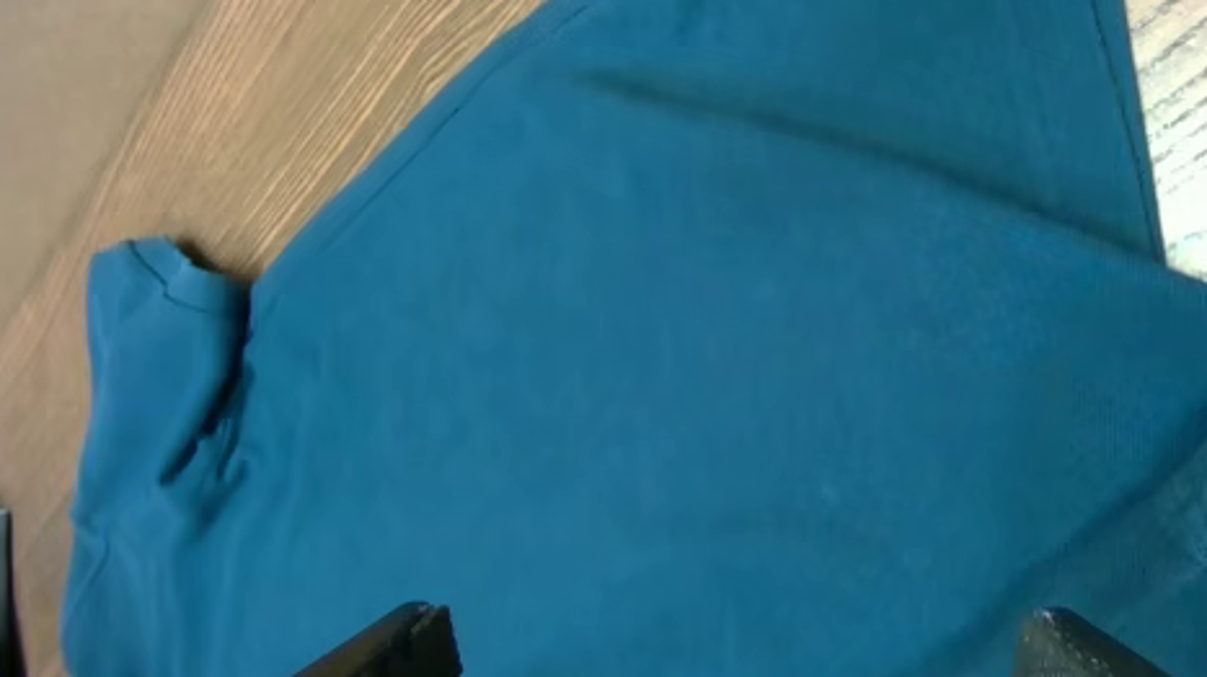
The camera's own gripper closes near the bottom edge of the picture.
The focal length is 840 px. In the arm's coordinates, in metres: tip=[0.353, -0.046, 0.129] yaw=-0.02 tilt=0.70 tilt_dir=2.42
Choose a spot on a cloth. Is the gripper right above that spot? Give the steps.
Cloth: pixel (730, 381)
Going straight down, the gripper lands at: (1029, 483)
Offset right in the picture ≈ -0.091 m
Offset up in the picture ≈ 0.022 m
Picture right, in the arm's axes = (cos(yaw), sin(yaw)) = (cos(-0.02), sin(-0.02)) = (1.000, -0.020)
Picture up, in the arm's axes = (-sin(yaw), cos(yaw)) = (0.020, 1.000)
Move = offset right · picture right + offset up · picture up = -0.091 · (1.000, -0.020) + 0.022 · (0.020, 1.000) = (-0.091, 0.024) m
Target = tip + move = (0.353, -0.046) + (-0.091, 0.024) = (0.262, -0.022) m
Distance to move = √((-0.091)² + 0.024²) = 0.094 m
Lined up (within 0.02 m)? 0.094 ≥ 0.02, so no
